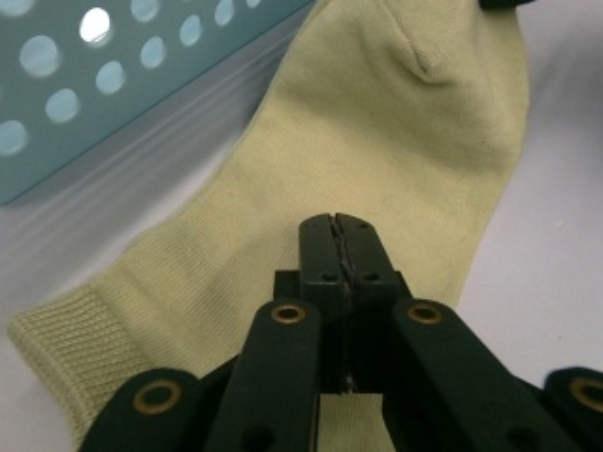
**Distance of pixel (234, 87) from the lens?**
About 0.145 metres from the camera.

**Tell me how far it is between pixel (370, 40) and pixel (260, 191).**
Looks like 0.050 metres.

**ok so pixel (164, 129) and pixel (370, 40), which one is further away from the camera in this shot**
Pixel (164, 129) is further.

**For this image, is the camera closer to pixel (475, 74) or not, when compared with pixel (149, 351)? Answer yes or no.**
No.

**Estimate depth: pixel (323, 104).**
Pixel (323, 104) sits about 0.127 metres away.

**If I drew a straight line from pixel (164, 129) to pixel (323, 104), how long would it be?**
Close to 0.052 metres.

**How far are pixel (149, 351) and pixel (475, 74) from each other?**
About 0.109 metres, straight-line.

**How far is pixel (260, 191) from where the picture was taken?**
I'd estimate 0.116 metres.

